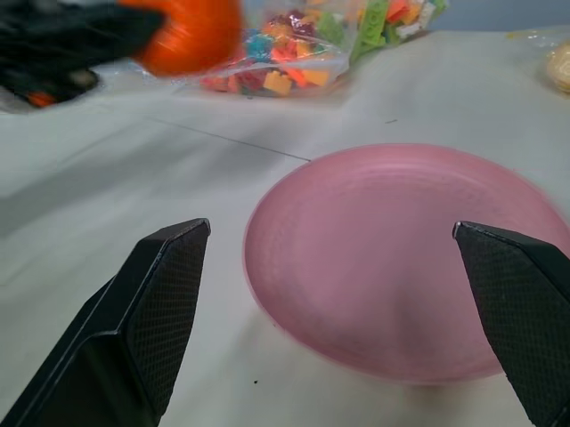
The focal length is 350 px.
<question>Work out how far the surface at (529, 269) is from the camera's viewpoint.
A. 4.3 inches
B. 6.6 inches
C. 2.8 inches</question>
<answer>C. 2.8 inches</answer>
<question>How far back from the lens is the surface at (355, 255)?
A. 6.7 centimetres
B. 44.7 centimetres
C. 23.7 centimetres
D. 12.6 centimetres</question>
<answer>C. 23.7 centimetres</answer>
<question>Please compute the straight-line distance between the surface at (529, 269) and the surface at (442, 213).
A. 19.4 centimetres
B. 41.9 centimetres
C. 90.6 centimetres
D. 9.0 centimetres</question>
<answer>A. 19.4 centimetres</answer>
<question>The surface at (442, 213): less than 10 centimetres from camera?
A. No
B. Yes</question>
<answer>A. No</answer>
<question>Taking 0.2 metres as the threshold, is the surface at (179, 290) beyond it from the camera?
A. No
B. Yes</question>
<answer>A. No</answer>
